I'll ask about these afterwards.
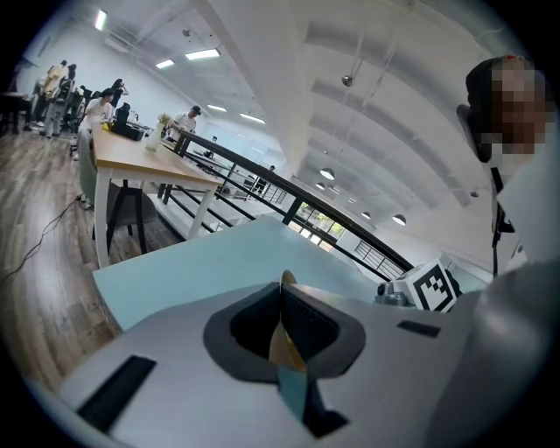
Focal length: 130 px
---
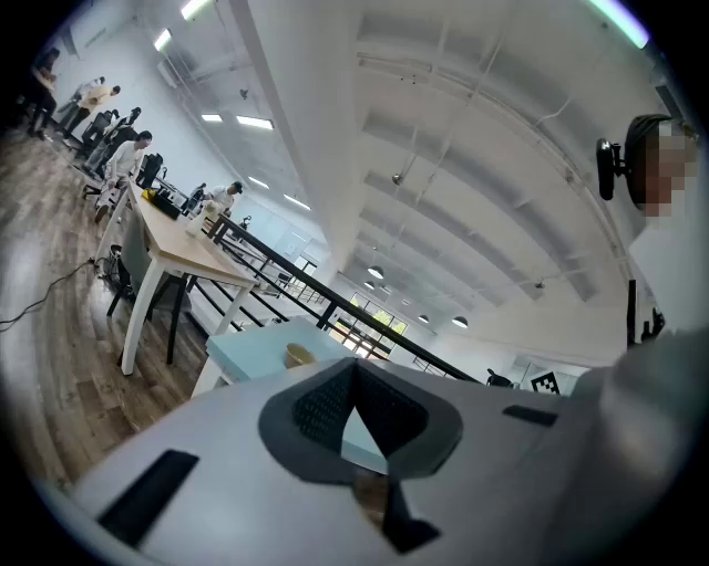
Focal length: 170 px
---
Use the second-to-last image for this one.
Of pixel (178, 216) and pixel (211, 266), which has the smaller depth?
pixel (211, 266)
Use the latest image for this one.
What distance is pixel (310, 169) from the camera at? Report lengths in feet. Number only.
7.7
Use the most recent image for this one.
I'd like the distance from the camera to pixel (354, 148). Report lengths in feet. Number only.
9.2
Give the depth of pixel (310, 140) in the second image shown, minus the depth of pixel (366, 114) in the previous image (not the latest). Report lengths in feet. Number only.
-2.2
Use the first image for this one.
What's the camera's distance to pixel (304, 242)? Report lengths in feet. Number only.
2.3
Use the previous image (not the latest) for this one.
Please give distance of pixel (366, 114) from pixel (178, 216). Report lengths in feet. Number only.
15.0
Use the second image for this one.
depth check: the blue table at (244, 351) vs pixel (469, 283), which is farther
pixel (469, 283)
